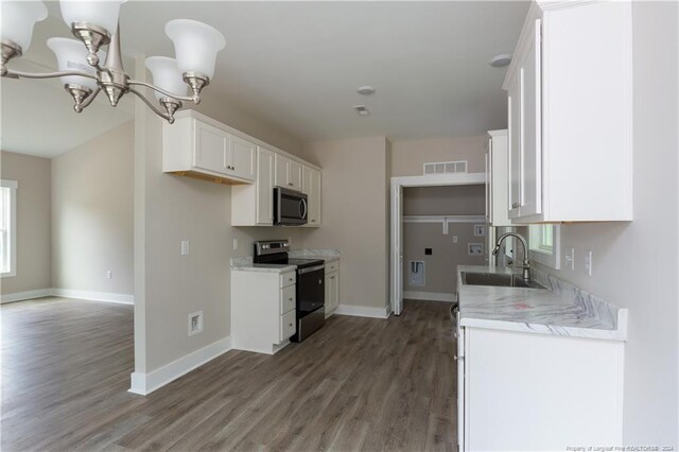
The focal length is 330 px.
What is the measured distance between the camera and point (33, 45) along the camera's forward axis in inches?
97.6

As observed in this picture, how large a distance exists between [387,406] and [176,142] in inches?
102

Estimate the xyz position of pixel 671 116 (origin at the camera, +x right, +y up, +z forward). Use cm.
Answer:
(105, 35, 104)

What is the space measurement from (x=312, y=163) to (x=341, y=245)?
4.28 ft

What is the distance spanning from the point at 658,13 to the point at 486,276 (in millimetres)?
2286

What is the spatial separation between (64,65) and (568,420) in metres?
2.67

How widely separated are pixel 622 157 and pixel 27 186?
8113 mm

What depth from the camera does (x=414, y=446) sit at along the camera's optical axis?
1947mm

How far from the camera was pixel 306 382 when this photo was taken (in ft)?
9.08

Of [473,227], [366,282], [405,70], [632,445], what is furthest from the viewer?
[473,227]

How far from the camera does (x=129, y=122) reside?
18.0 ft

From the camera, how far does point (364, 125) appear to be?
4277mm

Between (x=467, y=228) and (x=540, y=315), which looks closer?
(x=540, y=315)

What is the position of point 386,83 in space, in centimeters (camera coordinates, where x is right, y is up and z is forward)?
(43, 130, 302)

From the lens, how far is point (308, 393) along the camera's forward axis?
258 cm

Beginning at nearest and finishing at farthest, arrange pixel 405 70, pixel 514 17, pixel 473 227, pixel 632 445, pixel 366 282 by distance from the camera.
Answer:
pixel 632 445
pixel 514 17
pixel 405 70
pixel 366 282
pixel 473 227

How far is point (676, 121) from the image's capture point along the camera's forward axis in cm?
102

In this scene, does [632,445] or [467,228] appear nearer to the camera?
[632,445]

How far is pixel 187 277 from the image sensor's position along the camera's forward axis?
2959mm

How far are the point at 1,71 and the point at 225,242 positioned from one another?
7.99 feet

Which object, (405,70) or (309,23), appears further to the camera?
(405,70)

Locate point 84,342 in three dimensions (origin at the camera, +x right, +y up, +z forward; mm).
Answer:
(-2888, -1315, 3738)

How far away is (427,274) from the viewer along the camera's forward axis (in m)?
6.08
